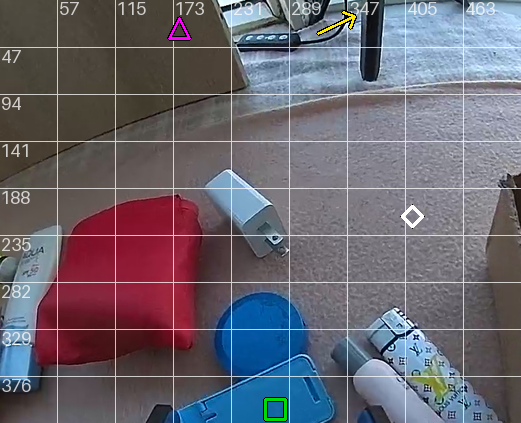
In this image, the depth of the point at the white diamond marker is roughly nine inches.
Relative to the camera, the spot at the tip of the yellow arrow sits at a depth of sixteen inches.
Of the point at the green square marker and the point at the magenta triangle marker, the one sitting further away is the point at the magenta triangle marker.
